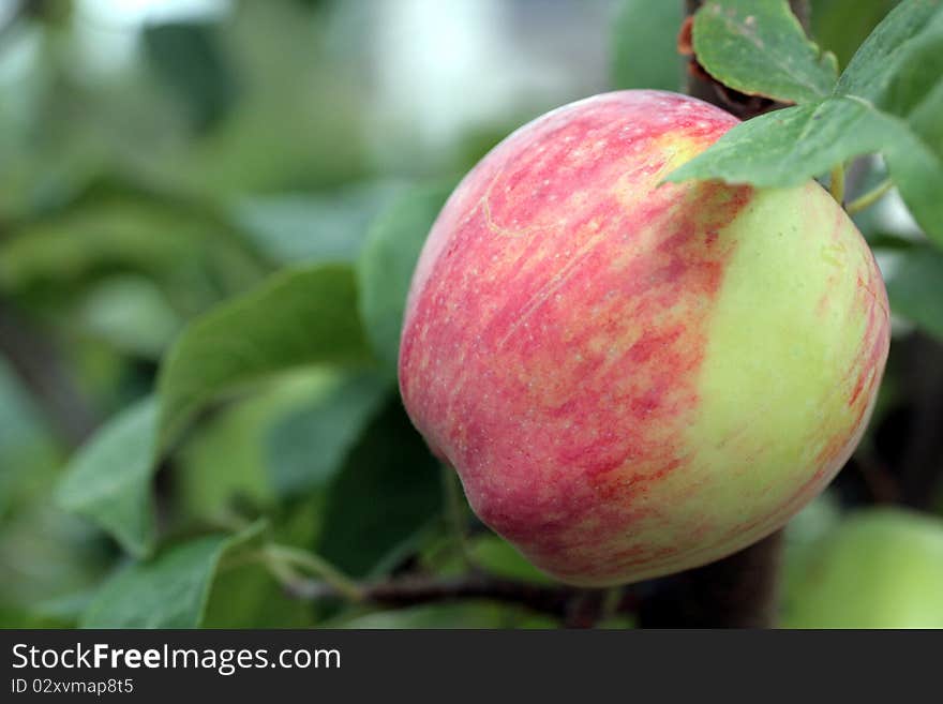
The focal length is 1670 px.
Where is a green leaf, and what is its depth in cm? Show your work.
Location: (791, 145)
Opposite edges: (669, 175), (889, 121)
Size in pixels = √((889 - 669)² + (175 - 121)²) = 227 px
Real size ≈ 3.2 cm
Distance = focal length × real size / size in pixels = 1670 × 3.2 / 227 = 23.5 cm
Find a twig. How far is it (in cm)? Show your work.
Location: (468, 588)
Opposite edges: (292, 585), (635, 601)
Size in pixels = √((635 - 292)² + (601 - 585)²) = 343 px
Real size ≈ 6.8 cm
Distance = focal length × real size / size in pixels = 1670 × 6.8 / 343 = 33.1 cm
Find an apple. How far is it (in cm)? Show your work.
Location: (639, 343)
Opposite edges: (437, 219), (836, 467)
Size in pixels = √((836 - 437)² + (467 - 219)²) = 470 px
Real size ≈ 7.1 cm
Distance = focal length × real size / size in pixels = 1670 × 7.1 / 470 = 25.2 cm
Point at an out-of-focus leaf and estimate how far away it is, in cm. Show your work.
Location: (262, 340)
Opposite edges: (161, 393), (356, 290)
Size in pixels = √((356 - 161)² + (393 - 290)²) = 221 px
Real size ≈ 4.7 cm
Distance = focal length × real size / size in pixels = 1670 × 4.7 / 221 = 35.5 cm
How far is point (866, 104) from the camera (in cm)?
23.9
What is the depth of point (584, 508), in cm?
25.4
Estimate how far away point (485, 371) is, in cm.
25.5
